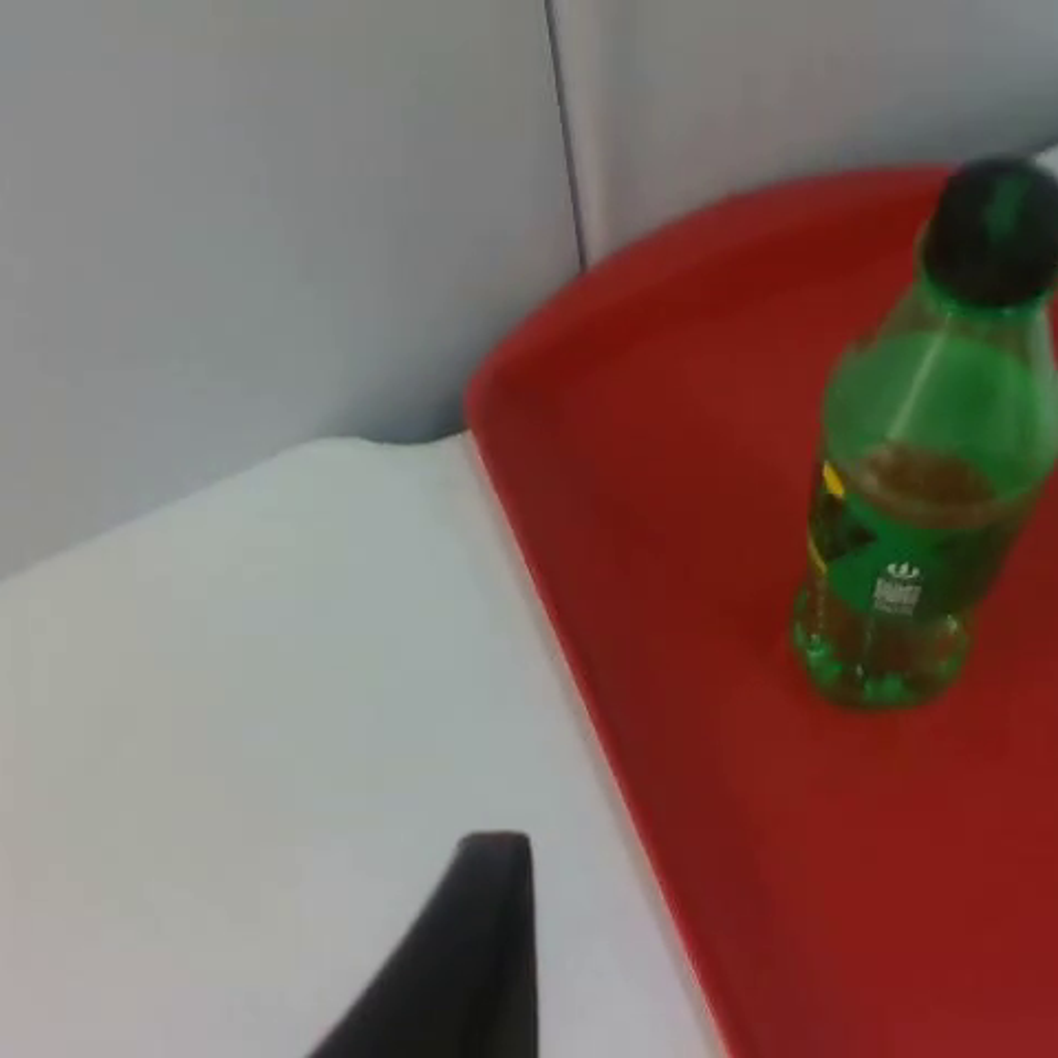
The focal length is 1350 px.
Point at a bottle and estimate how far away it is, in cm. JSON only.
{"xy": [944, 413], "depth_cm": 32.4}
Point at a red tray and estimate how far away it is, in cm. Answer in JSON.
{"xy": [1012, 869], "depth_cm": 45.9}
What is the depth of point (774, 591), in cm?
51.1
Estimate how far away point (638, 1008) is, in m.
0.45
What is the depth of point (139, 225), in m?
0.42
